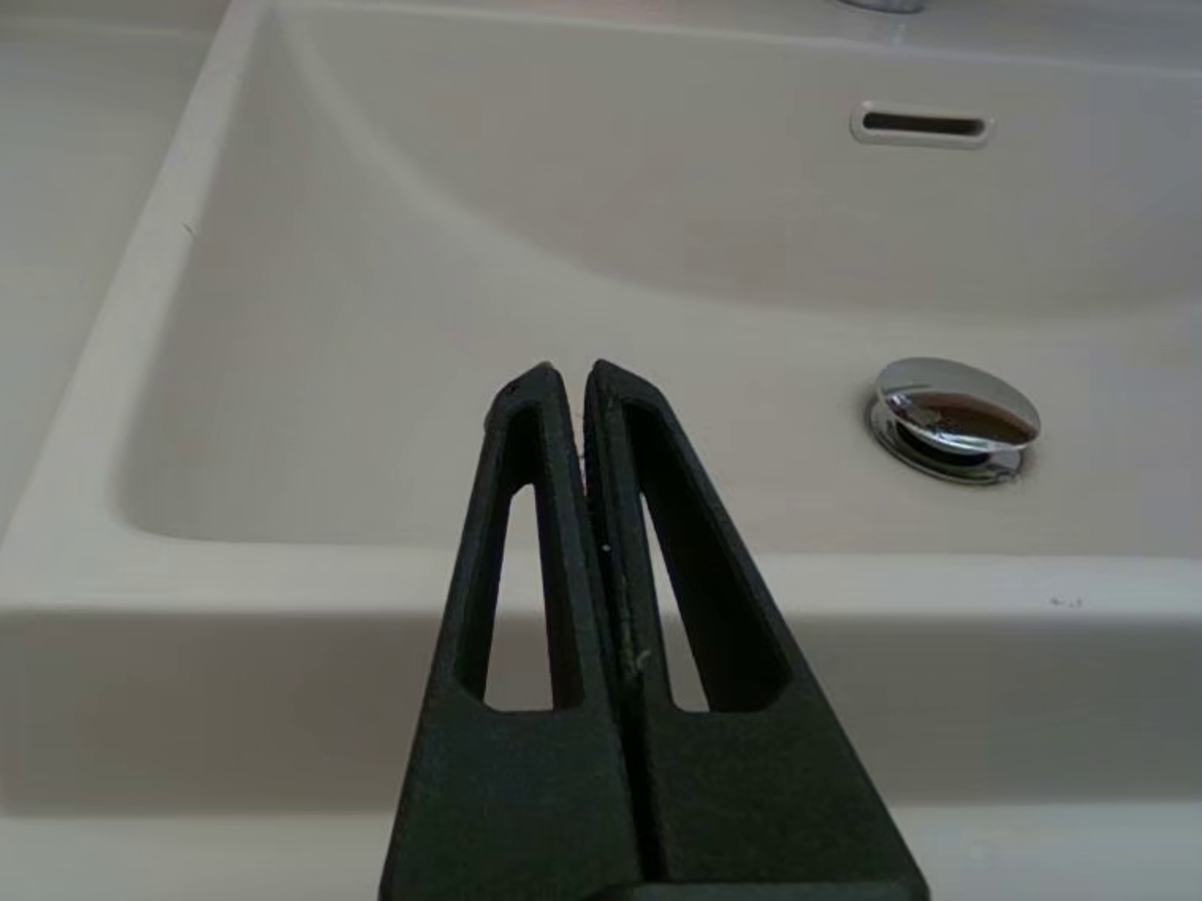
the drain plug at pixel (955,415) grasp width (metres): 0.07
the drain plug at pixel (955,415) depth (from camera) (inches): 17
